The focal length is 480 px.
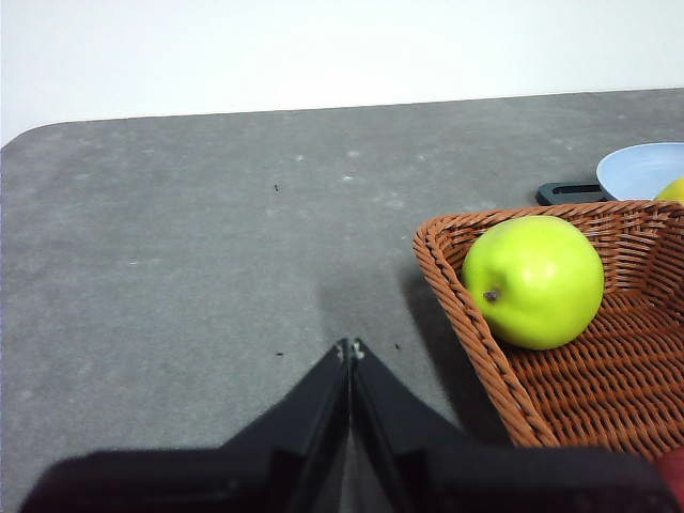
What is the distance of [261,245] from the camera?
0.407 metres

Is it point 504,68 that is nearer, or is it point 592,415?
point 592,415

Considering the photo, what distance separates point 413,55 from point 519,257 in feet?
1.811

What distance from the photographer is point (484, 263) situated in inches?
10.02

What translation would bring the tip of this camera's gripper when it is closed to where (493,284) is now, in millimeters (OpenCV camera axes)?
(74, -13, 117)

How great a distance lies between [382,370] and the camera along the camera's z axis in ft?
0.361

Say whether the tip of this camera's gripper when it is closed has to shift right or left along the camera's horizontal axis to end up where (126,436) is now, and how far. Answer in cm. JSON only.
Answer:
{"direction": "left", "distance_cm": 11.5}

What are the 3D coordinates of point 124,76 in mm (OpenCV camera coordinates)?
(-310, -249, 671)

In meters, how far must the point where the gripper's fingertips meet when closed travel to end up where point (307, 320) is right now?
0.196

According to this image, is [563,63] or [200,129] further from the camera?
[563,63]

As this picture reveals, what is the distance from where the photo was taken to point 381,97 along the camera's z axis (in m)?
0.739

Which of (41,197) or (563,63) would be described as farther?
(563,63)

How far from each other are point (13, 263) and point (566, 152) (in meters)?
0.570

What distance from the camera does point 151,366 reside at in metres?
0.292

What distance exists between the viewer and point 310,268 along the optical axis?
377mm

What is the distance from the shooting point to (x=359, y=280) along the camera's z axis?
364 millimetres

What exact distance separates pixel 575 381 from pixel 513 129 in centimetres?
46.0

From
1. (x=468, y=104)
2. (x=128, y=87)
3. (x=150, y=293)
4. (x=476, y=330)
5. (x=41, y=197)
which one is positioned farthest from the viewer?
(x=468, y=104)

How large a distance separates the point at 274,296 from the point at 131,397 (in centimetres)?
11.3

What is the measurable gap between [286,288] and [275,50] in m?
0.453

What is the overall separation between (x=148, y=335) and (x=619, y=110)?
0.703 meters

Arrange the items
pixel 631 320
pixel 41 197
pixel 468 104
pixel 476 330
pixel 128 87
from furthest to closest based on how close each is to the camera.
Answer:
pixel 468 104, pixel 128 87, pixel 41 197, pixel 631 320, pixel 476 330

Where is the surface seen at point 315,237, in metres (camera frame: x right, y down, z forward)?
(-0.029, -0.017, 0.416)

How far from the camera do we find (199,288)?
14.08 inches

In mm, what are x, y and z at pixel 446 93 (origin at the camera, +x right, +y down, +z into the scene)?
(148, -253, 751)

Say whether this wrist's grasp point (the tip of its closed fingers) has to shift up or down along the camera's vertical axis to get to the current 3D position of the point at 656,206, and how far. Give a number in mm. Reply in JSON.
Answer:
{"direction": "up", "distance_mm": 60}

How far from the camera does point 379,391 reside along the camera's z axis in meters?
0.099
